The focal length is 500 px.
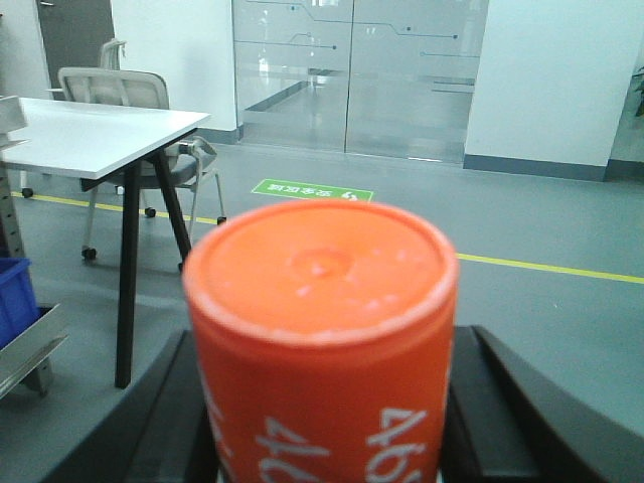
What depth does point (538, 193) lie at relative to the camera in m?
3.313

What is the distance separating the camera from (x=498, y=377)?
0.285 ft

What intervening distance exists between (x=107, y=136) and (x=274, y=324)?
1679 millimetres

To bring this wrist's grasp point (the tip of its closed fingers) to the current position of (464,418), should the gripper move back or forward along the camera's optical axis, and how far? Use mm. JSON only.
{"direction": "back", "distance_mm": 39}

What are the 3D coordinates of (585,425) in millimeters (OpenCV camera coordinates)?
(37, 28, 70)

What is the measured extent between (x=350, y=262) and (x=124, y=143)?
5.204 feet

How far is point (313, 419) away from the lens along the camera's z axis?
6.9 cm

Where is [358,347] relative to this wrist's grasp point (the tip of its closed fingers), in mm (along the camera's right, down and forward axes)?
(5, -13, -53)

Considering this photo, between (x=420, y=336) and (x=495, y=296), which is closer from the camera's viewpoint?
(x=420, y=336)

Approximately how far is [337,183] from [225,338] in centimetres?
322.6

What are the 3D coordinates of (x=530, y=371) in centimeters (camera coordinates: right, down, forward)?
(3.5, 2.5, 8.5)

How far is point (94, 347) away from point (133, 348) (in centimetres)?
14.6

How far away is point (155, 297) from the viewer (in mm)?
2002

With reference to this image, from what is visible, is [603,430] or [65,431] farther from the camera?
[65,431]

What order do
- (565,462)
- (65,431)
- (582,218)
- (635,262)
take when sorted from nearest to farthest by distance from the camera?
(565,462), (65,431), (635,262), (582,218)

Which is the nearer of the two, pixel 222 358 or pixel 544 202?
pixel 222 358

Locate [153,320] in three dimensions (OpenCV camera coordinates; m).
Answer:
(-0.620, 0.355, 1.857)

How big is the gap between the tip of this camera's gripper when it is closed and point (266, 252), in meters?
0.046

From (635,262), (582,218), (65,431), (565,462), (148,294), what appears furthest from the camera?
(582,218)

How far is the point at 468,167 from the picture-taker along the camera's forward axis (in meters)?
3.636

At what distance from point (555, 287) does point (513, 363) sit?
2.343m

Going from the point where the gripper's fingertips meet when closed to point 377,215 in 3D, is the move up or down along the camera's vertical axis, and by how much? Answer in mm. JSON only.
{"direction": "up", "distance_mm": 32}

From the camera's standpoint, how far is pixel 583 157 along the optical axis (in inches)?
136.28

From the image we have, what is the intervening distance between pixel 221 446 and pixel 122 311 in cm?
157.2

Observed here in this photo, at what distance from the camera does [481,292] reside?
2.136 m

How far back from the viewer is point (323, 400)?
68 millimetres

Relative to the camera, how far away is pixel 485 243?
2557 millimetres
